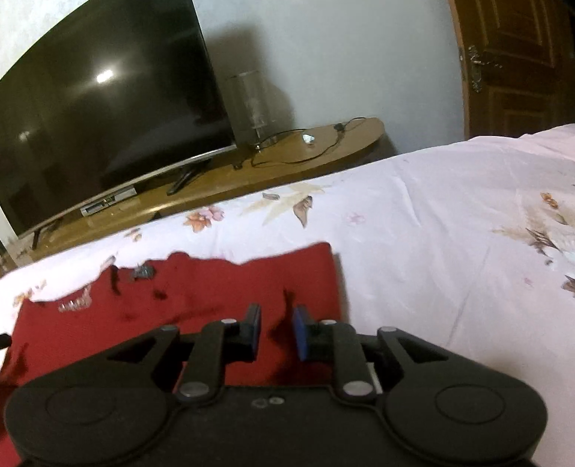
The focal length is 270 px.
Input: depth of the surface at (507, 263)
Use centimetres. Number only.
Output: 19.5
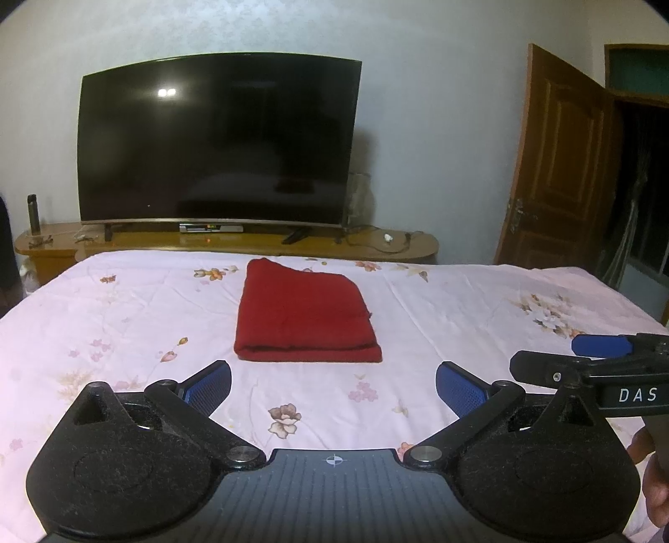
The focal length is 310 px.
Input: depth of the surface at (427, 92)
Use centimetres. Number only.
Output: 126.3
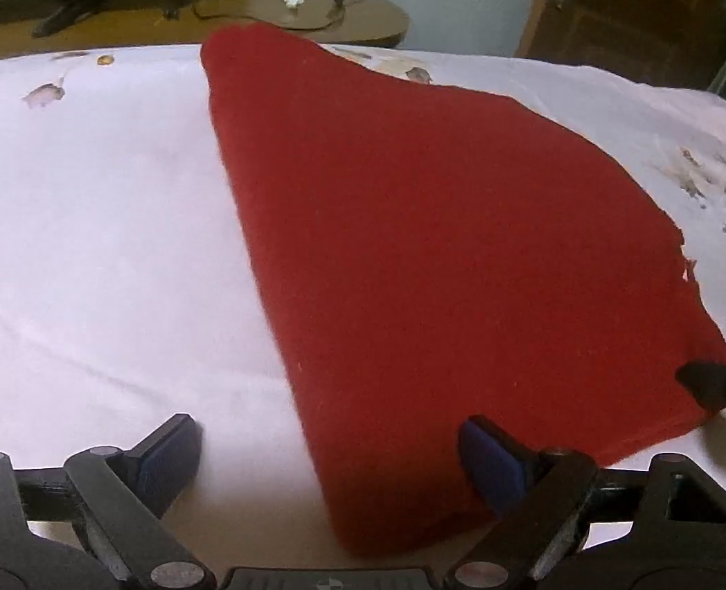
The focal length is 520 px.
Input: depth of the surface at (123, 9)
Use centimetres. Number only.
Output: 68.2
